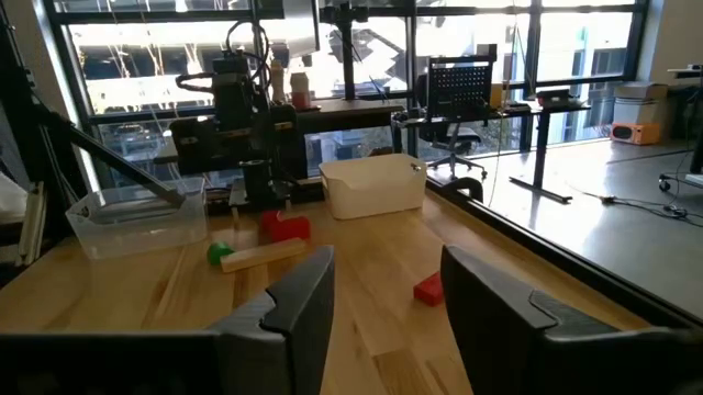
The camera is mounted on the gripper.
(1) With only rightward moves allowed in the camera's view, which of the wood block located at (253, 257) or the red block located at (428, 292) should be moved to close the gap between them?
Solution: the wood block
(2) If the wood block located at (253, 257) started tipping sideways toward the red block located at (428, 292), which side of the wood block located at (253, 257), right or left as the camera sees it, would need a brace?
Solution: right
